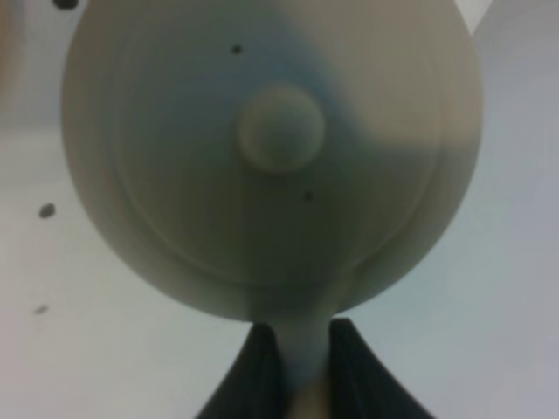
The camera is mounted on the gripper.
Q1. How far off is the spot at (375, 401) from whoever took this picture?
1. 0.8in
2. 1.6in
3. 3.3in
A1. 3

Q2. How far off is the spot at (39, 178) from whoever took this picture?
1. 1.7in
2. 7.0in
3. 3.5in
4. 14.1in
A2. 2

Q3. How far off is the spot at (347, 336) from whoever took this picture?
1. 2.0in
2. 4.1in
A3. 2

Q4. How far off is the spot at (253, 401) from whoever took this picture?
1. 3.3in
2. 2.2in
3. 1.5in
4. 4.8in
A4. 1

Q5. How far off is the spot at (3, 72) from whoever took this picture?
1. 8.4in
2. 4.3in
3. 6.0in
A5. 3

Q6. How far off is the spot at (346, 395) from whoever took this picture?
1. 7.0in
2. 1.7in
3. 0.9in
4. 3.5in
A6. 4

